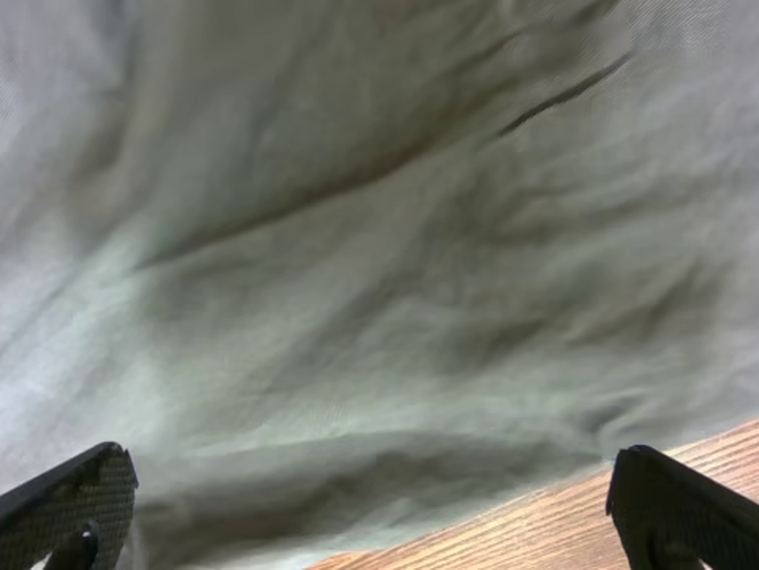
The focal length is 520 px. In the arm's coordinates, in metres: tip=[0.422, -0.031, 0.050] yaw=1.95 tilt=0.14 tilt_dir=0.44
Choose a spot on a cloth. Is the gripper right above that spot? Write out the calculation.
Cloth: at (339, 247)
Spot straight below the gripper: (371, 299)
Gap right in the image ≈ -0.009 m
Gap up in the image ≈ 0.016 m
Image right, in the arm's axes = (cos(yaw), sin(yaw)) = (cos(1.95), sin(1.95)) = (-0.370, 0.929)
Image up, in the arm's axes = (-sin(yaw), cos(yaw)) = (-0.929, -0.370)
Move = gap right × image right + gap up × image up = -0.009 × (-0.370, 0.929) + 0.016 × (-0.929, -0.370) = (-0.012, -0.014) m
Target = tip + move = (0.422, -0.031) + (-0.012, -0.014) = (0.410, -0.045) m
Distance to move = √((-0.012)² + (-0.014)²) = 0.018 m
Lined up (within 0.02 m)? 0.018 < 0.02, so yes
